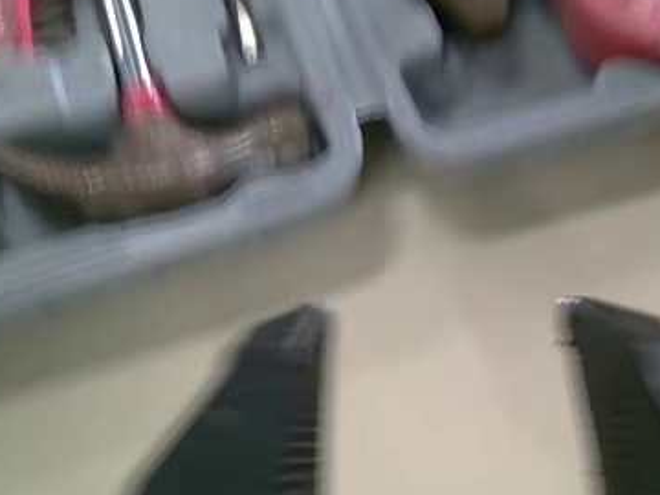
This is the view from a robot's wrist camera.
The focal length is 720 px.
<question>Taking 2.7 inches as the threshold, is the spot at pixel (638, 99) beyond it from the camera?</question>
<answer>Yes</answer>
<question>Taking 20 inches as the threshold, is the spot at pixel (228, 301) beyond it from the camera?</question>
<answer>No</answer>
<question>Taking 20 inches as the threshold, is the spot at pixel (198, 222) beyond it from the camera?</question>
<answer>No</answer>
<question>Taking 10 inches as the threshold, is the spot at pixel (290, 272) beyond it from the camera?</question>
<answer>No</answer>
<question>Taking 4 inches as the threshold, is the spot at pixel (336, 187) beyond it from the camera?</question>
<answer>Yes</answer>
